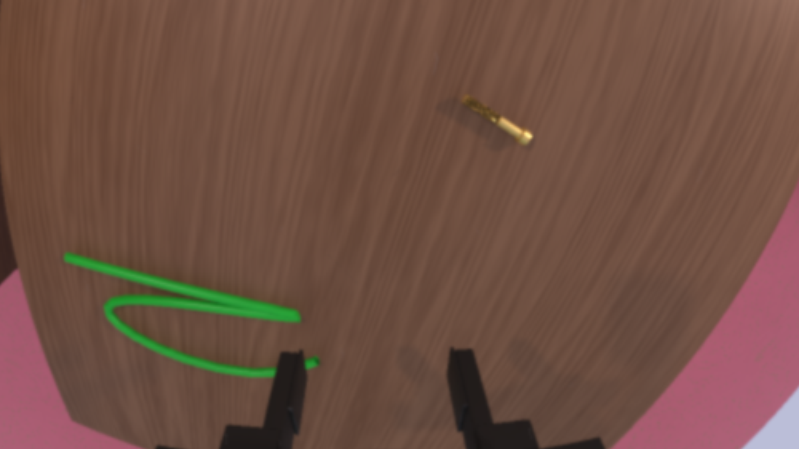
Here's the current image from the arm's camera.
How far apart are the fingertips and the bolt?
Measured at the fingertips, my distance to the bolt is 11.5 cm.
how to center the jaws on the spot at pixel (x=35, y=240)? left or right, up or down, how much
The alignment correction needed for the spot at pixel (x=35, y=240) in the gripper's frame is 22.4 cm left and 1.1 cm up.
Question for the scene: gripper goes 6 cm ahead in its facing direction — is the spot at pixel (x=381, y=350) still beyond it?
Yes
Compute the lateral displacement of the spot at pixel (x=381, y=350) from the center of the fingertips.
Compared with the fingertips, the spot at pixel (x=381, y=350) sits off to the side by 0.3 cm right.
